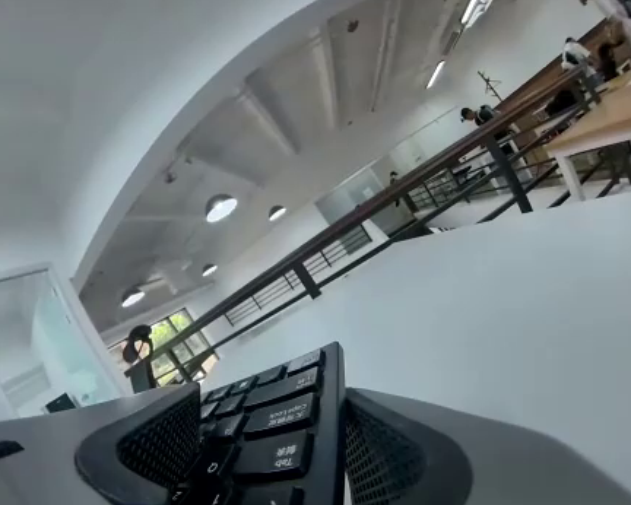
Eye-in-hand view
Operator: What's the as-the-crow-flies distance from the spot at pixel 341,432 to the keyboard at 259,472 (inches)? Digits only.
Robot: 1.2
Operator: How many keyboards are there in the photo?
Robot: Just one
Operator: Which is at less depth: the spot at pixel 338,406 or the keyboard at 259,472?
Robot: keyboard at 259,472
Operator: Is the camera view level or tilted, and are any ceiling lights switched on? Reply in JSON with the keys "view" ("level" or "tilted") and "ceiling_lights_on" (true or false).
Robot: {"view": "tilted", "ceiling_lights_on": true}
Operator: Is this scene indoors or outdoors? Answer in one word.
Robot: Indoors
Operator: What's nearer the camera in this picture, the spot at pixel 218,419 or the spot at pixel 279,460?
Robot: spot at pixel 279,460
